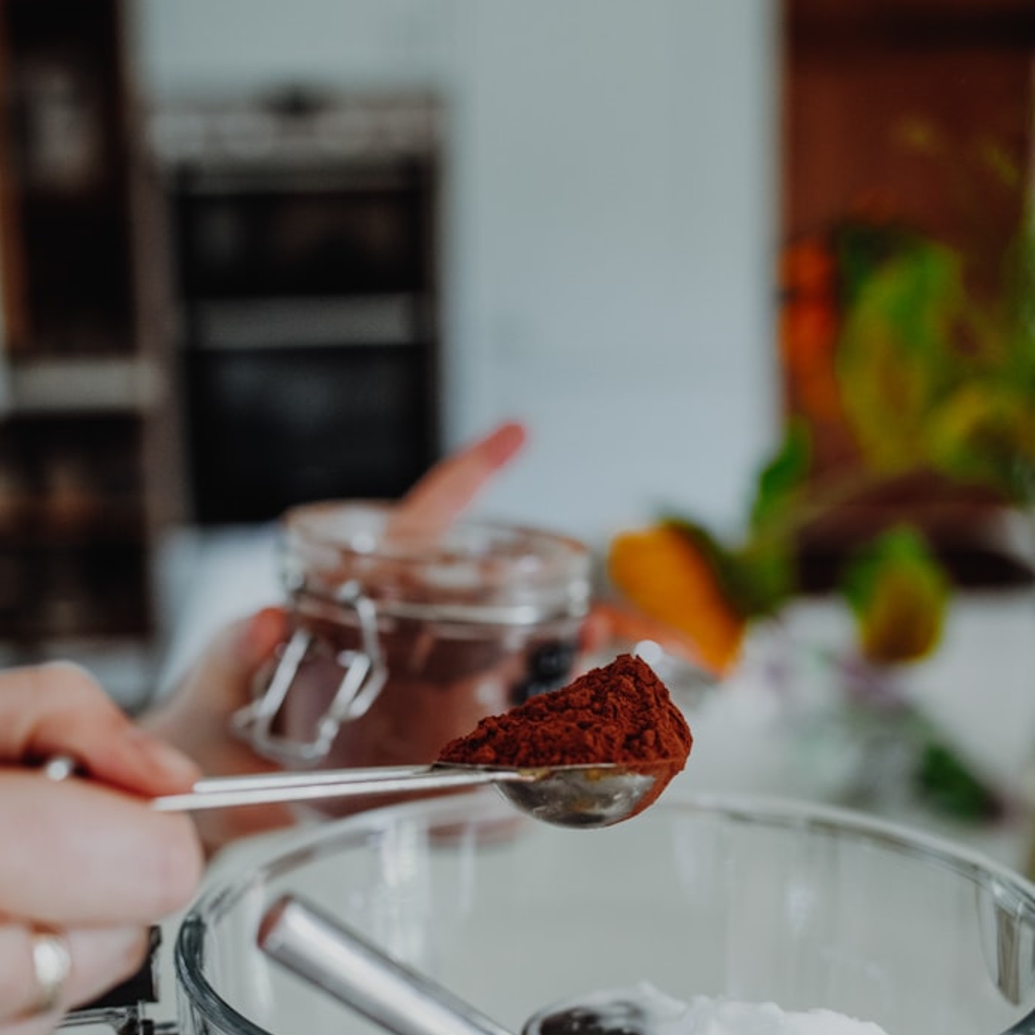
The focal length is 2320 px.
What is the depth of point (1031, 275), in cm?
88.3
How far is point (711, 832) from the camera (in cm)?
59.7
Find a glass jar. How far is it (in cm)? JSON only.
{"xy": [412, 633], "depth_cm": 65.2}
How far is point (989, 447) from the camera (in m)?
0.916
